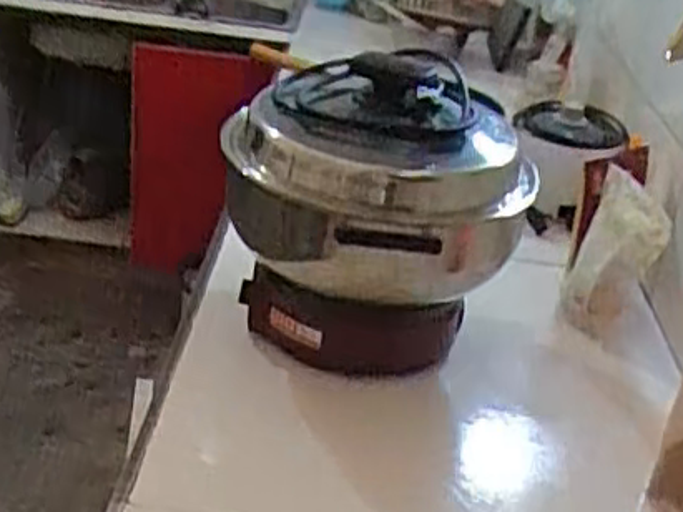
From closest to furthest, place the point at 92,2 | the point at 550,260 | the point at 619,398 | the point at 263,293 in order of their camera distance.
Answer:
the point at 263,293
the point at 619,398
the point at 550,260
the point at 92,2

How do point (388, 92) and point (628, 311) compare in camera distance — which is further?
point (628, 311)

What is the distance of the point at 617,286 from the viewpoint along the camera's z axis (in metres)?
1.14

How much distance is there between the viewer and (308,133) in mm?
938

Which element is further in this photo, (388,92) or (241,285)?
(241,285)

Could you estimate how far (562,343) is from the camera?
117.8cm

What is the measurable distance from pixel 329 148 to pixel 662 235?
1.353ft

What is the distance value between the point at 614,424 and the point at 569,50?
0.60m

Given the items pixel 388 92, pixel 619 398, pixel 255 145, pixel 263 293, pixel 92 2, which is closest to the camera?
pixel 388 92

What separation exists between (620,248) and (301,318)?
0.37 metres

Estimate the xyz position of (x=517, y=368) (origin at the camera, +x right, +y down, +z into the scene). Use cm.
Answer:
(22.2, 14.1, 121.5)

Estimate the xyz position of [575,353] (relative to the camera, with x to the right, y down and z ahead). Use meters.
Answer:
(0.286, 0.119, 1.181)

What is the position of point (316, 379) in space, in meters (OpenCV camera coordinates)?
(-0.028, 0.140, 1.087)

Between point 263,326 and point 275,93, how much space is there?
0.29 metres

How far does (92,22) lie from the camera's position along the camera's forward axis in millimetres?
1651

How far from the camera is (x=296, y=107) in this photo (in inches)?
36.26

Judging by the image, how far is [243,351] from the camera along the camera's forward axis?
111.8 centimetres

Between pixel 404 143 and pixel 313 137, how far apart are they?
92 mm

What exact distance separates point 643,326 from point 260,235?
0.48 meters

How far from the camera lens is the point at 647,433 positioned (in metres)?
1.29

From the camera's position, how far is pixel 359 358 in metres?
1.08

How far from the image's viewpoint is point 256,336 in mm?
1123
